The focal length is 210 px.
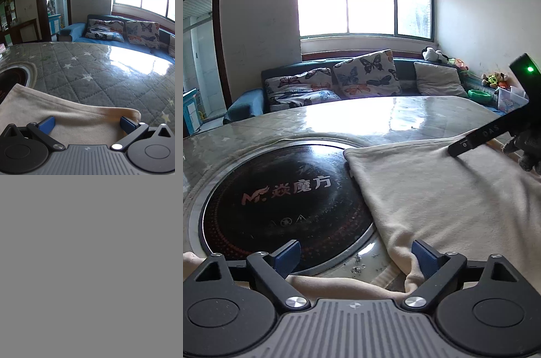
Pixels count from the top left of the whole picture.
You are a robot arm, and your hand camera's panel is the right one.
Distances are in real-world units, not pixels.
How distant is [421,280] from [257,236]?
0.509 ft

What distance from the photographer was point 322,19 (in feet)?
6.712

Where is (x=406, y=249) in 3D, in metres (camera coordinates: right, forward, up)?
(0.035, 0.153, -0.055)

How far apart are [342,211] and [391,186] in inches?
2.40

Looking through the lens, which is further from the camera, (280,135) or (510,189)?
(280,135)

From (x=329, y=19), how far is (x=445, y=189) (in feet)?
9.406

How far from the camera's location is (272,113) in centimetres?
47.8

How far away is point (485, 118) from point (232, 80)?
2.085 meters

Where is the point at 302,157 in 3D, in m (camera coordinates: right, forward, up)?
(-0.087, 0.293, 0.032)

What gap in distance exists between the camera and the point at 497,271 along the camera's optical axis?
0.245 feet

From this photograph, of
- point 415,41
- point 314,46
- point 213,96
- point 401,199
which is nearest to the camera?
point 401,199

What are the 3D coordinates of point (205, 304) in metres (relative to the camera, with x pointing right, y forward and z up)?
(-0.050, 0.042, -0.039)

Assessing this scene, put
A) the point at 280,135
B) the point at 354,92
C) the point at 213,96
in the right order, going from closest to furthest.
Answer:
the point at 280,135, the point at 354,92, the point at 213,96

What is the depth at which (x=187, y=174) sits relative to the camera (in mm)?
271

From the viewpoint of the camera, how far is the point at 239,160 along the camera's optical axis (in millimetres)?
296

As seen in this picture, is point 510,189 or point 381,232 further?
point 510,189

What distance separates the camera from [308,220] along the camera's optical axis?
7.74 inches

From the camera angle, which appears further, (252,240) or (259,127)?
(259,127)

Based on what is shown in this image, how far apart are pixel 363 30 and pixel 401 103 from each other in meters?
2.576

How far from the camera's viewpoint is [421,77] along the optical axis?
78.03 inches

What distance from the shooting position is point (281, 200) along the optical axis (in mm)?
221

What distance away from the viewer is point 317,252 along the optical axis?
167mm

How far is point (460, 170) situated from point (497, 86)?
7.076ft
